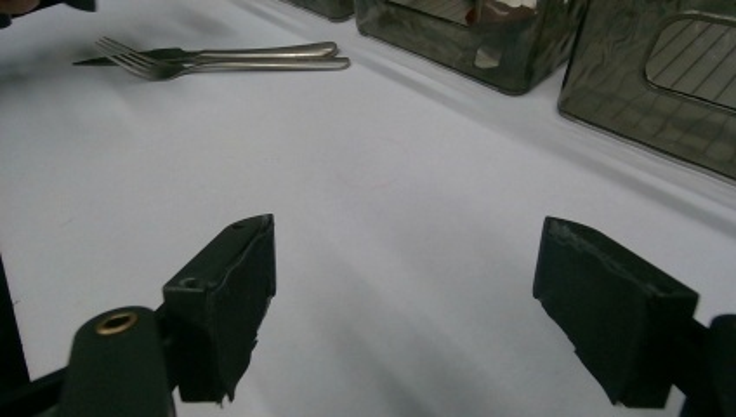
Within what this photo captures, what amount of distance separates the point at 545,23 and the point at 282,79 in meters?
0.17

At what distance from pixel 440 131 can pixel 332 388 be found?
0.14 m

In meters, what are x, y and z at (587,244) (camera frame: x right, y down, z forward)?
(0.046, 0.007, 0.078)

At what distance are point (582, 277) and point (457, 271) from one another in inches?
2.88

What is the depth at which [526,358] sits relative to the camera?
0.414ft

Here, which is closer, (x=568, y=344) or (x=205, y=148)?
(x=568, y=344)

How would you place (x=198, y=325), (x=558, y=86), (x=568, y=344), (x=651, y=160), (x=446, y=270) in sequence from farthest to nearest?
(x=558, y=86), (x=651, y=160), (x=446, y=270), (x=568, y=344), (x=198, y=325)

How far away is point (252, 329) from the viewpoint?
7.9cm

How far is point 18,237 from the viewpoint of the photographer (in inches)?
7.69

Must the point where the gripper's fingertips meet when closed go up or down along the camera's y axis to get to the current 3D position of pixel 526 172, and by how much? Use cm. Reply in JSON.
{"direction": "up", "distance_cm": 2.4}

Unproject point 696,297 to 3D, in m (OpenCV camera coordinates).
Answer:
(0.054, 0.015, 0.061)

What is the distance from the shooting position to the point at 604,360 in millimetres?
72

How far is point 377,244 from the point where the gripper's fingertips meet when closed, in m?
0.05

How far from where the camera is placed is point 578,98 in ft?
0.63

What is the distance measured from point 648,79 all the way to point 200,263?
193 mm

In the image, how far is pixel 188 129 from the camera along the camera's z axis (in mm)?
239

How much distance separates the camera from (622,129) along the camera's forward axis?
185 millimetres

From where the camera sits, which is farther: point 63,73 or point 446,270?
point 63,73

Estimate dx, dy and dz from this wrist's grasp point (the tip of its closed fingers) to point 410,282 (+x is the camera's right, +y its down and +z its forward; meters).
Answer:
(0.008, 0.023, 0.038)

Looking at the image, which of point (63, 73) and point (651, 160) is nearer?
point (651, 160)

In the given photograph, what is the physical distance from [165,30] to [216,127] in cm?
18.6

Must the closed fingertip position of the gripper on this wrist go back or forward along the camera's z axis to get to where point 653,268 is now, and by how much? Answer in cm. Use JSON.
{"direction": "back", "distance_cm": 4.3}

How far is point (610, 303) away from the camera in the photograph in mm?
71

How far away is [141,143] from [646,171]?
279 millimetres

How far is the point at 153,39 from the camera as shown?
0.34 meters

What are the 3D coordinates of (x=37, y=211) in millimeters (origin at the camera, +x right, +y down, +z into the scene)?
(-183, 1, 207)

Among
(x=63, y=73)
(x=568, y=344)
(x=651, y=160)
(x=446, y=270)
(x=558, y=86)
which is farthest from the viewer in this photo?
(x=63, y=73)
